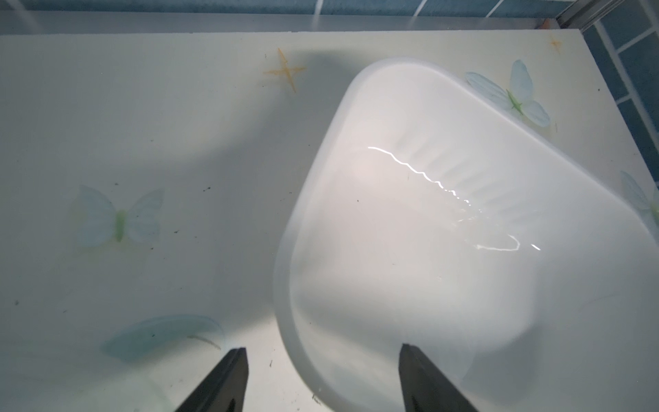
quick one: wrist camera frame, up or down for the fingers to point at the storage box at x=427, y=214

up

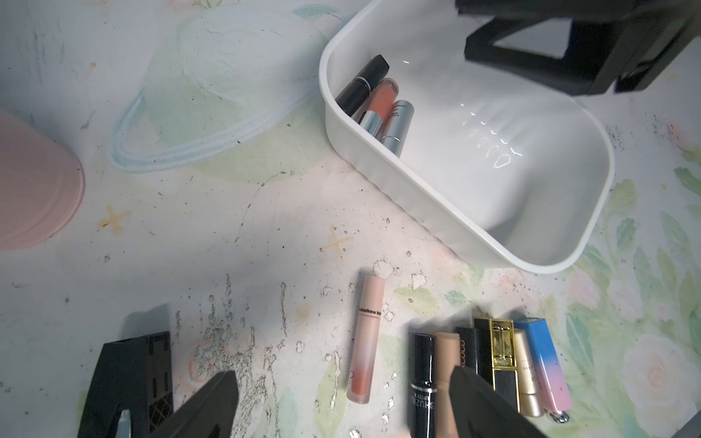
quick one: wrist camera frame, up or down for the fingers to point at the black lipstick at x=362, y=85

up

